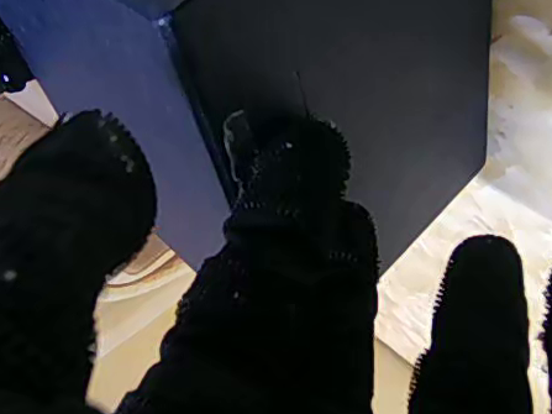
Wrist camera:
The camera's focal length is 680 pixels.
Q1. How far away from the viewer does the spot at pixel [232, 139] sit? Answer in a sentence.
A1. In this image, the depth of the spot at pixel [232, 139] is roughly 134 mm.

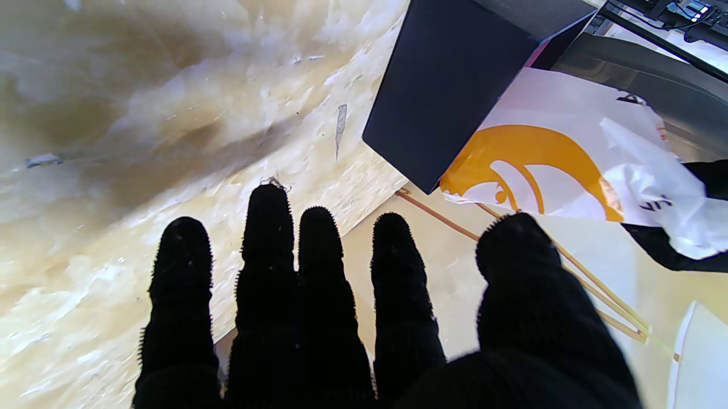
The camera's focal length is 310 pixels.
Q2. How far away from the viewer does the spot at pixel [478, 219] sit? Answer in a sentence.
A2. In this image, the depth of the spot at pixel [478, 219] is roughly 532 mm.

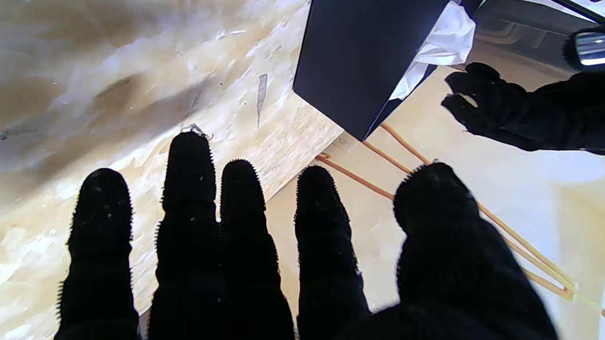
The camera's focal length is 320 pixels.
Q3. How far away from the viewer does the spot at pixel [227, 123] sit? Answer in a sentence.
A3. In this image, the depth of the spot at pixel [227, 123] is roughly 228 mm.

